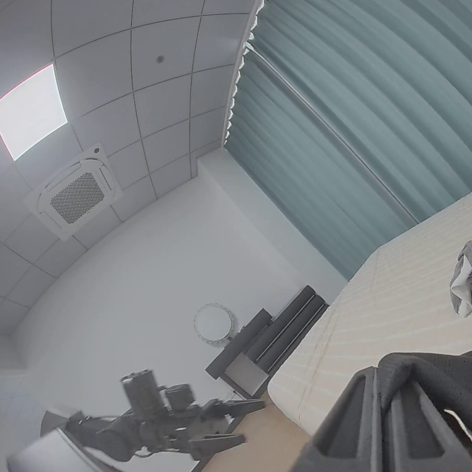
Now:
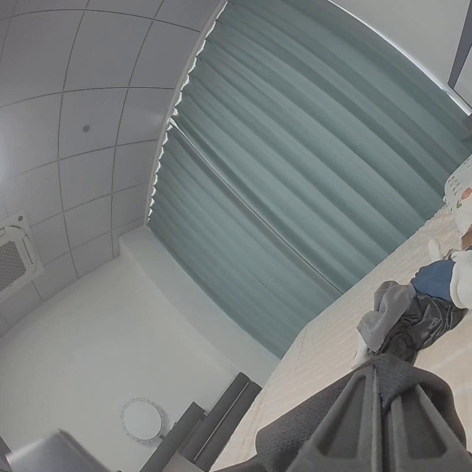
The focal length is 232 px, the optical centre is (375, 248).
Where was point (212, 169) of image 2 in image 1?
[293, 91]
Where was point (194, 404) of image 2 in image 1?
[263, 311]
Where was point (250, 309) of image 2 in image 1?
[322, 229]
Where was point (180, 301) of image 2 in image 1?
[256, 217]
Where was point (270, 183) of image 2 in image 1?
[355, 106]
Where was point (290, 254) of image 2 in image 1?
[369, 179]
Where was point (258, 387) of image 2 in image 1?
[324, 301]
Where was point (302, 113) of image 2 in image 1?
[392, 36]
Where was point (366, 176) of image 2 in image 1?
[457, 106]
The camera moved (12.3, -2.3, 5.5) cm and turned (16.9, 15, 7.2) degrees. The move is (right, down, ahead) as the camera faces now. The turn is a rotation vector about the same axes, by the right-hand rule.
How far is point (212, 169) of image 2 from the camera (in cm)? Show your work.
In image 1: (293, 91)
Lens distortion: too large to triangulate
Depth by eye ≈ 187.1 cm
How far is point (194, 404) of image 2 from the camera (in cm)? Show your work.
In image 1: (263, 311)
Lens distortion: too large to triangulate
Depth by eye ≈ 177.3 cm
